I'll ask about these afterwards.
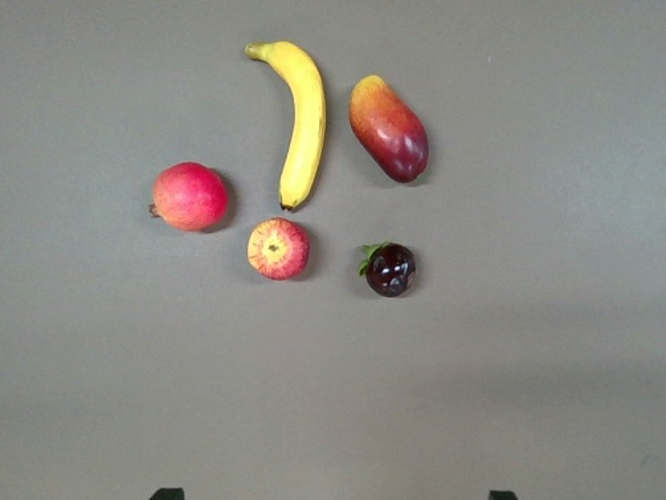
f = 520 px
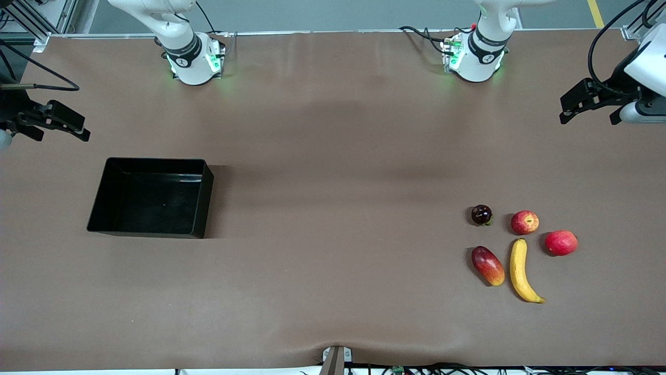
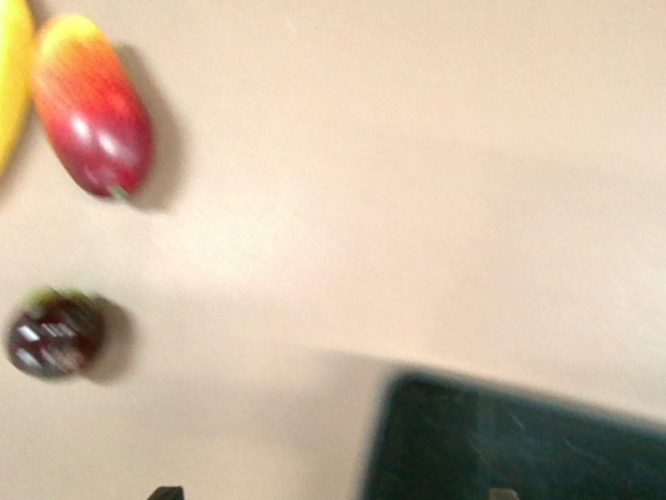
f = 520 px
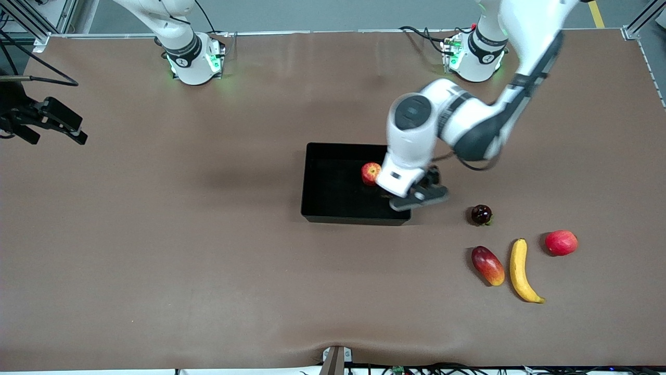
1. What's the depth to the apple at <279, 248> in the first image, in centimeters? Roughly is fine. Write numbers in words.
fifty-six centimetres
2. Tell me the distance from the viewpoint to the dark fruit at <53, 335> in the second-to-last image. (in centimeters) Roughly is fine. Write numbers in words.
thirty-three centimetres
